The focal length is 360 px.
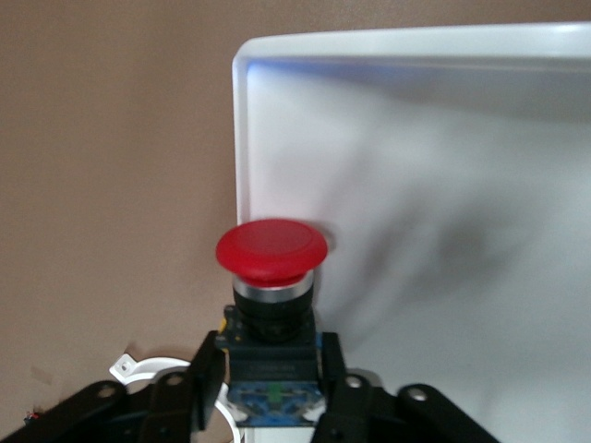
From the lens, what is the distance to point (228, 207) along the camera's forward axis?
30.8 cm

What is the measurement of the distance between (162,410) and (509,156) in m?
0.138

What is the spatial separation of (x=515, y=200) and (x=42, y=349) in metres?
0.525

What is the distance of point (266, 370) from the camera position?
0.131m

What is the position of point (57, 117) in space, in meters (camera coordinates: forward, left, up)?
(0.306, 0.208, 0.091)

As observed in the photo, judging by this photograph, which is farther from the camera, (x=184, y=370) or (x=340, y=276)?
(x=340, y=276)

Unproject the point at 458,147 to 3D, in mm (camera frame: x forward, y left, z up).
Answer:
(128, -58, 27)

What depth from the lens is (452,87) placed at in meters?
0.118

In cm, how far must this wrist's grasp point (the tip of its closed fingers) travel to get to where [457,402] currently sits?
9.5

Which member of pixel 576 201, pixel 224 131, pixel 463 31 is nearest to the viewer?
pixel 463 31

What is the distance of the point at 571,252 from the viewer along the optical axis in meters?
0.131

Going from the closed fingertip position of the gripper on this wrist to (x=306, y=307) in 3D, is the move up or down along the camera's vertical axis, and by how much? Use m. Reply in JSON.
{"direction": "up", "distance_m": 0.028}

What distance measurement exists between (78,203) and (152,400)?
0.292 m

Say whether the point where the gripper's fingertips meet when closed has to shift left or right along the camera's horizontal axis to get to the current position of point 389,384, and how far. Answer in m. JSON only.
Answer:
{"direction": "right", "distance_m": 0.057}

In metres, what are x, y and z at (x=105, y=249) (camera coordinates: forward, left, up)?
(0.353, 0.191, -0.027)

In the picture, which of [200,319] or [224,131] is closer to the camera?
[224,131]

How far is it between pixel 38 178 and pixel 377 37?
364 millimetres

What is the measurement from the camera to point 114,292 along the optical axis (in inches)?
14.66

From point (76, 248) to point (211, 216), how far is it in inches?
6.26

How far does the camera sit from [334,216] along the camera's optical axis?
149 mm

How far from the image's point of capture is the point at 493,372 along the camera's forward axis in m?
0.162

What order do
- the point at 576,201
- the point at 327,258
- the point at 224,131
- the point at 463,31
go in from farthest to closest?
the point at 224,131 → the point at 327,258 → the point at 576,201 → the point at 463,31

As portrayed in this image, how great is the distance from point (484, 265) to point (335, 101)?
0.088 metres

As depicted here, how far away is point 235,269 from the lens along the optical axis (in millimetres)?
120

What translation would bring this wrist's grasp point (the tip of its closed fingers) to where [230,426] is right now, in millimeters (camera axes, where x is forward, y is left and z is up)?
(250, 68, -178)

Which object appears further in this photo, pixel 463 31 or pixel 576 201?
pixel 576 201

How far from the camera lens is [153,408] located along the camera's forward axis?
4.08 inches
